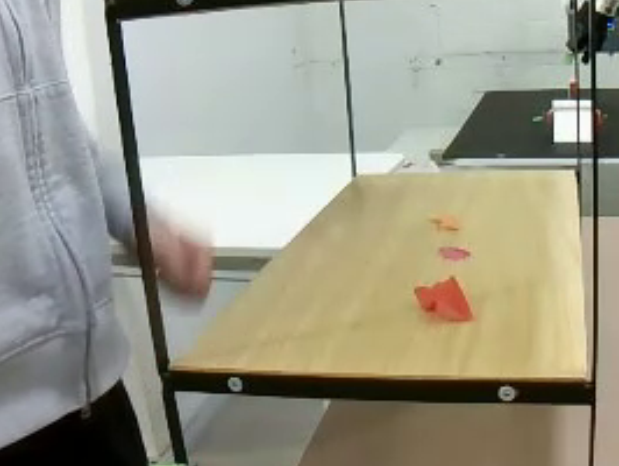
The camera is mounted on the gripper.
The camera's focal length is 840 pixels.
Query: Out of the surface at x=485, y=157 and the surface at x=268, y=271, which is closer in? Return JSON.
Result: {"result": "surface at x=268, y=271"}
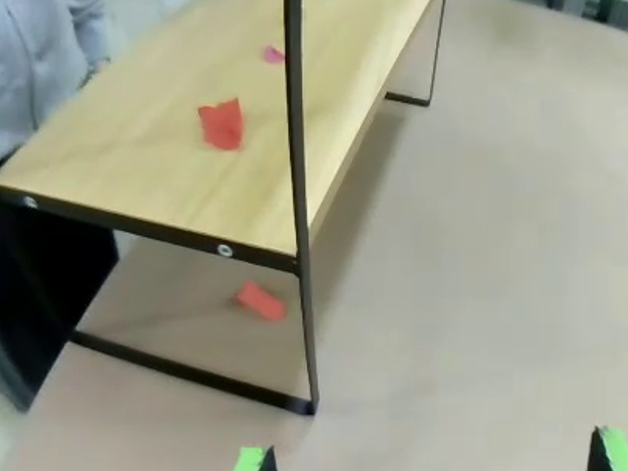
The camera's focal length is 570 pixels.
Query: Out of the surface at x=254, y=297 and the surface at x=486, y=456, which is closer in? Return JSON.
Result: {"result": "surface at x=486, y=456"}
